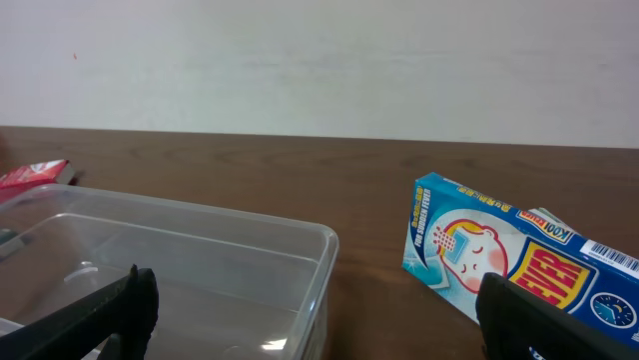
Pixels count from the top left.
<question>What distance separates the point at (x=185, y=166) from the camera?</question>
<answer>56.4 cm.</answer>
<question>Checking: how far is the point at (x=185, y=166) from the point at (x=610, y=85)?</question>
<answer>68.5 cm.</answer>
<question>Compute the norm of the vector from the point at (x=334, y=120) to the point at (x=611, y=216).</question>
<answer>42.1 cm.</answer>
<question>Which object, the point at (x=311, y=311) or the point at (x=610, y=85), has more distance to the camera?</question>
<answer>The point at (x=610, y=85).</answer>
<question>Tell me the distance from the camera to the point at (x=257, y=149).</question>
<answer>60.7 cm.</answer>
<question>Between the point at (x=611, y=216) and the point at (x=18, y=182), what's closest to the camera?</question>
<answer>The point at (x=611, y=216).</answer>
<question>Report the depth value at the point at (x=334, y=120).</question>
<answer>61.5 cm.</answer>
